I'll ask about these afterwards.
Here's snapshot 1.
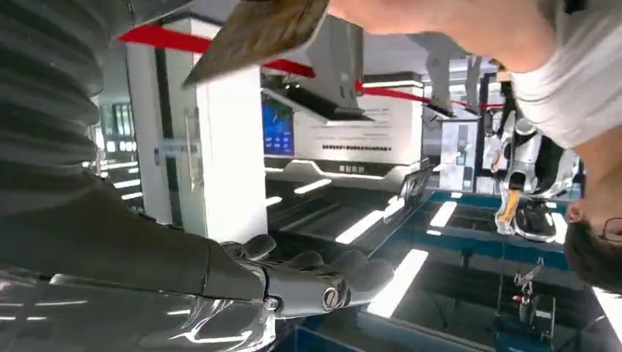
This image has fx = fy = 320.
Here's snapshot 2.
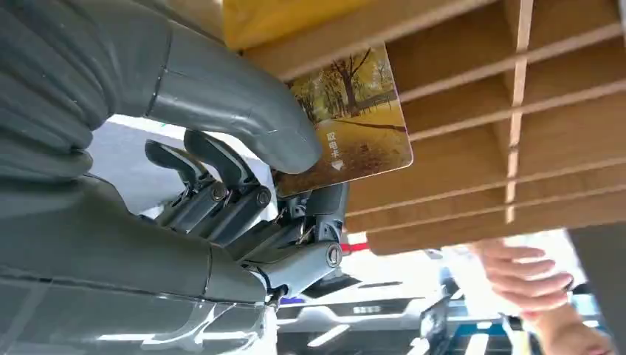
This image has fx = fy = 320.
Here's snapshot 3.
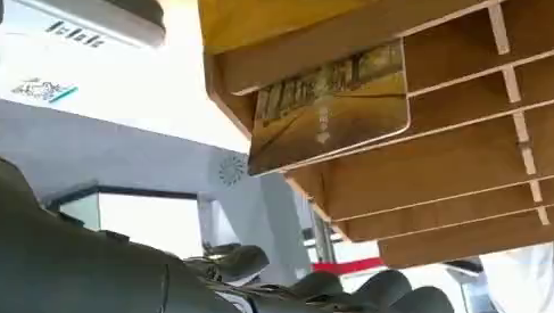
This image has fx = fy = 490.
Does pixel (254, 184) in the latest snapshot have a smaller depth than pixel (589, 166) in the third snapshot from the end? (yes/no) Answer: no
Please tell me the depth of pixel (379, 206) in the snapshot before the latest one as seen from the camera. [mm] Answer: 216 mm
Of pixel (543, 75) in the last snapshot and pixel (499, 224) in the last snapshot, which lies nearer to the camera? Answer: pixel (543, 75) in the last snapshot
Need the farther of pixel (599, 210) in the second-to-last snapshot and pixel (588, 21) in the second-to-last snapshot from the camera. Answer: pixel (599, 210) in the second-to-last snapshot
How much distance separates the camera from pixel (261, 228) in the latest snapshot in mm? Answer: 1484 mm
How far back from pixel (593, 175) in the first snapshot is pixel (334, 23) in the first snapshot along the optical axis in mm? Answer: 552 mm
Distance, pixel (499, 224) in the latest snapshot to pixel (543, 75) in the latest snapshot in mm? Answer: 110 mm
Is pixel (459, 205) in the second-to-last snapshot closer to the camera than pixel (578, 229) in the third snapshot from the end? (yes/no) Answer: yes
